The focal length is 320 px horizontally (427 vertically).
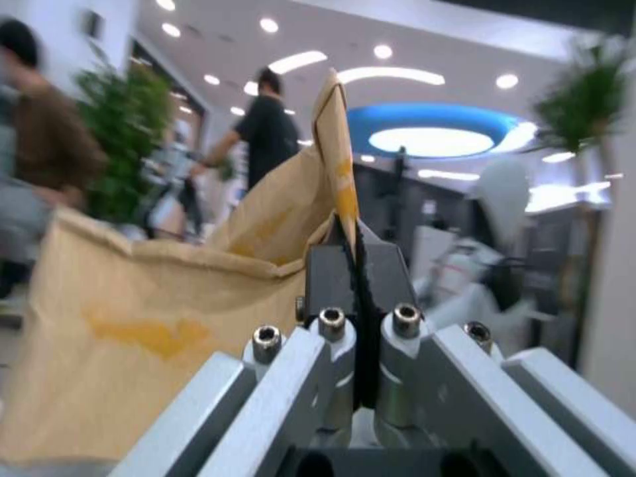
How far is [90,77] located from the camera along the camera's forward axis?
2.945 m

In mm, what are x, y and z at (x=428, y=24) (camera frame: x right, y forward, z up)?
(1213, 3572, 1801)

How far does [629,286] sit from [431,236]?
3.950ft

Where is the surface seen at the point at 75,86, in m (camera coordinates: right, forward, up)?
(-2.220, 2.884, 1.038)

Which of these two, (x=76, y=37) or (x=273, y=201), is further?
(x=76, y=37)

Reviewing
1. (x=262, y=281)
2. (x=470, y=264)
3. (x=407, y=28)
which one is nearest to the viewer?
(x=262, y=281)

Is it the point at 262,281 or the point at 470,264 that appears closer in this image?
the point at 262,281

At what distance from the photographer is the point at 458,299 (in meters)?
0.837

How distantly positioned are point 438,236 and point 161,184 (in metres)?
2.639

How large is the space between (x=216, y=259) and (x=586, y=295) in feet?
8.225

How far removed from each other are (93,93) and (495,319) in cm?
347.5

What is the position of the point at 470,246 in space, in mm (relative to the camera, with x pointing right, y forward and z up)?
(465, 986, -18)

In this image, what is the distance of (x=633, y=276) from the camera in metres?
1.277

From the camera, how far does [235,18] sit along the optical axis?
4.243 metres

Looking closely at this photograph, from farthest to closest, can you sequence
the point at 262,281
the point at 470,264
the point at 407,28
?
1. the point at 407,28
2. the point at 470,264
3. the point at 262,281

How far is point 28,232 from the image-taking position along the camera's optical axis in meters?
1.493

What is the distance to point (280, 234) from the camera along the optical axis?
187 millimetres

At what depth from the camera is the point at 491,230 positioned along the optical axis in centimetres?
101.0

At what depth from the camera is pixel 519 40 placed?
346.9cm

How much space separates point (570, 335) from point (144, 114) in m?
3.688

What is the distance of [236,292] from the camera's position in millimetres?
180

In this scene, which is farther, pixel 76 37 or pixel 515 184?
pixel 76 37

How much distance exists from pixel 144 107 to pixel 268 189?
349.0 centimetres
